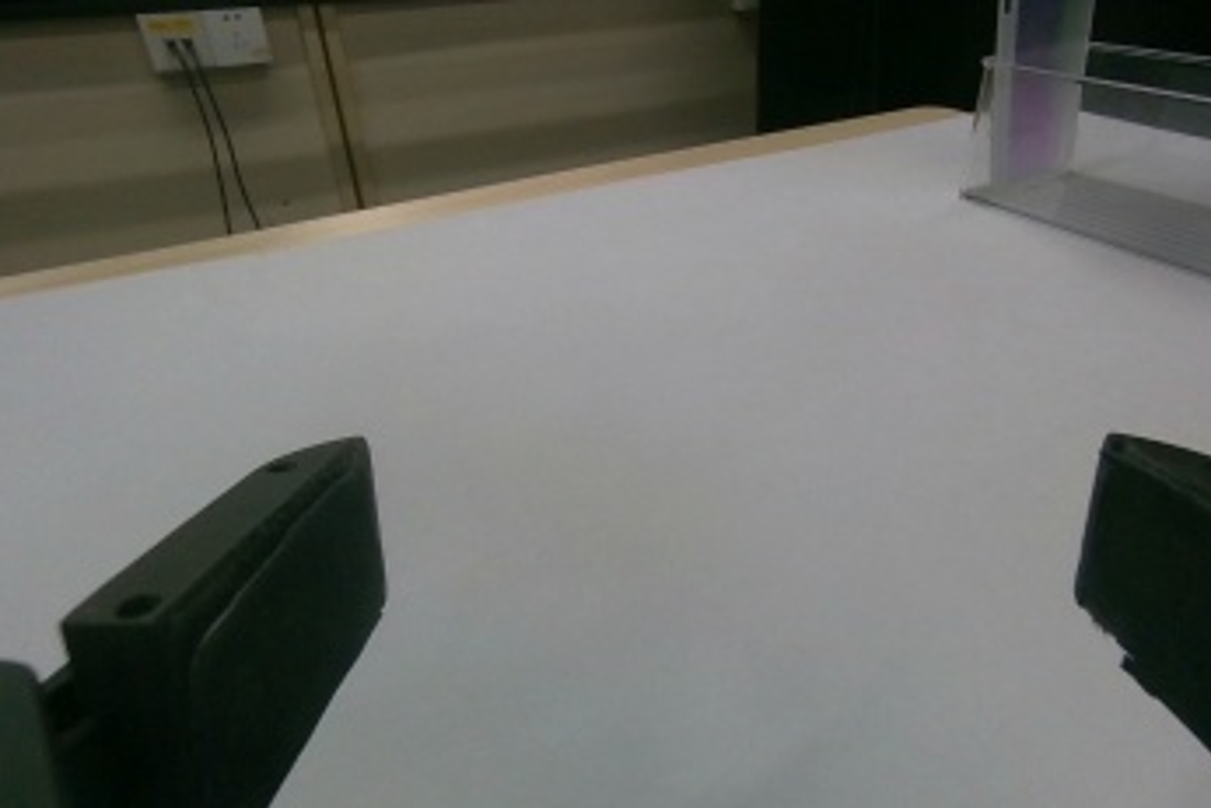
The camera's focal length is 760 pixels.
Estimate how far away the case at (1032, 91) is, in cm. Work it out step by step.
Real size ≈ 4.1 cm
Edges: (995, 88), (1079, 96)
Size in pixels = √((1079 - 995)² + (96 - 88)²) = 84 px
Depth = focal length · real size / size in pixels = 760 · 4.1 / 84 = 37.1 cm
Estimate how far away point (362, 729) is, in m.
0.166
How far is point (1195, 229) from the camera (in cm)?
35.2
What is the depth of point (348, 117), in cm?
138.3
